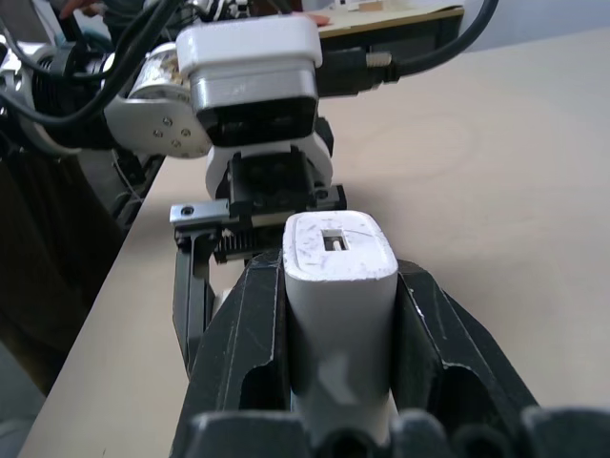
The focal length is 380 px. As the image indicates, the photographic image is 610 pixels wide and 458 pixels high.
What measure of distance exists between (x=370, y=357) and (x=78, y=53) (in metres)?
0.26

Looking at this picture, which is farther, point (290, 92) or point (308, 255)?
point (290, 92)

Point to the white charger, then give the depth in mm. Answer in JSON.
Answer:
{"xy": [338, 287], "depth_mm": 68}

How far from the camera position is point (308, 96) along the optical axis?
116mm

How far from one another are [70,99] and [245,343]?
235 mm

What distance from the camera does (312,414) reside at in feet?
0.25

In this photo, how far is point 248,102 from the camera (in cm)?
11.3

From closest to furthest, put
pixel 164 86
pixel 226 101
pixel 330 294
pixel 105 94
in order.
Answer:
1. pixel 330 294
2. pixel 226 101
3. pixel 105 94
4. pixel 164 86

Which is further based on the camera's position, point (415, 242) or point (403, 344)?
point (415, 242)

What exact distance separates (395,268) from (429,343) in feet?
0.05

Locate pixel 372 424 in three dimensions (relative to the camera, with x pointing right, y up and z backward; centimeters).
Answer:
(1.5, -4.0, -7.7)

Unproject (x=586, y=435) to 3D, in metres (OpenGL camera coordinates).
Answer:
(0.035, -0.026, -0.046)

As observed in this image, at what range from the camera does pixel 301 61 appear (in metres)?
0.11

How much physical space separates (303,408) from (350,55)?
0.382ft

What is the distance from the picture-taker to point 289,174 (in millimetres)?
161

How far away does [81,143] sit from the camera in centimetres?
24.7

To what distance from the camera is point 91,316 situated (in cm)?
21.0

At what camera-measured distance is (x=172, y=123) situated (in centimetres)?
23.0
